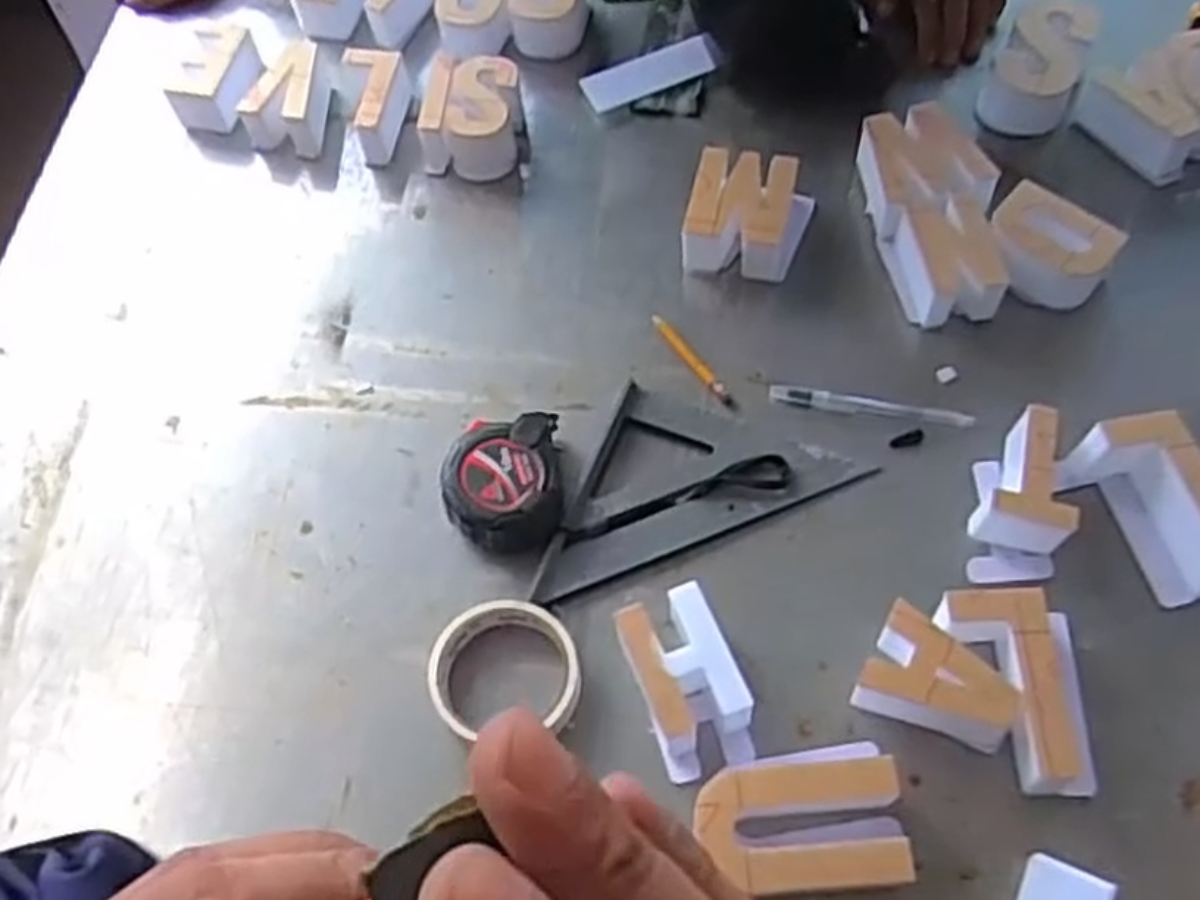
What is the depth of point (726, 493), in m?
0.71
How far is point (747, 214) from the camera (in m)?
0.80
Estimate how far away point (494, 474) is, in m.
0.71
